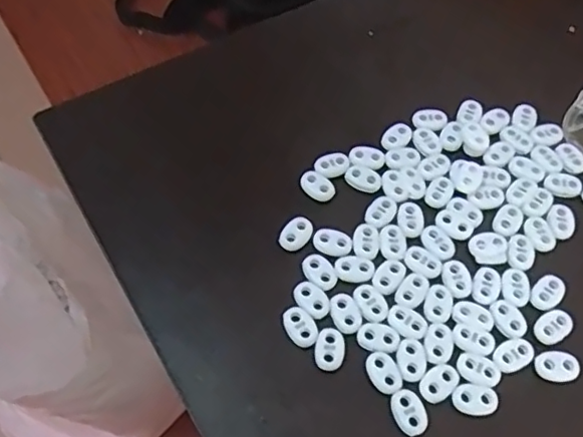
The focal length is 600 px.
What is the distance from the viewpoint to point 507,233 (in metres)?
0.355

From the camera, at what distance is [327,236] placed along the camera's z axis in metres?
0.349

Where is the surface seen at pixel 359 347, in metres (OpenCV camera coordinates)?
(0.036, 0.068, 0.318)

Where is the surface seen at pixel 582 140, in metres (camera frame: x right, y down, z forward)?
(0.189, -0.051, 0.391)

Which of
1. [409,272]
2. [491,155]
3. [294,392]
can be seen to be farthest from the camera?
[491,155]

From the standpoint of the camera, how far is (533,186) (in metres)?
0.372

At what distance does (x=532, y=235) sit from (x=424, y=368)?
108 mm

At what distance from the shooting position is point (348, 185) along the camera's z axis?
1.219 ft

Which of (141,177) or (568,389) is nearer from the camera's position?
(568,389)

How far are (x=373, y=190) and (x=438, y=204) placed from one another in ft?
0.130

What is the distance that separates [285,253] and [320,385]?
0.078 meters

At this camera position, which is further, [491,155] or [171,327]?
[491,155]

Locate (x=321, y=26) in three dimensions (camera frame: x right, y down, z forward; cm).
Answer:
(2.2, -14.0, 43.8)

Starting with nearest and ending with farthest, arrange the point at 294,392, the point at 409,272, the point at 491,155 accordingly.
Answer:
the point at 294,392 < the point at 409,272 < the point at 491,155

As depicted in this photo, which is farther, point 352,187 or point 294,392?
point 352,187

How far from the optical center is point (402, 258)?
345mm

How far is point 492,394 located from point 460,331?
0.036m

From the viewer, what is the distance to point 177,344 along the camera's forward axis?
0.319 meters

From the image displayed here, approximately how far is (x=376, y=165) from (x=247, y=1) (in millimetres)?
445

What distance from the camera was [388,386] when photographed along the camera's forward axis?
307 mm

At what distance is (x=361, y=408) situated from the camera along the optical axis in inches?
11.93

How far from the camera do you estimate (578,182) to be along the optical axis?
1.230 ft

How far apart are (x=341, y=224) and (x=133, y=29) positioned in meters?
0.516
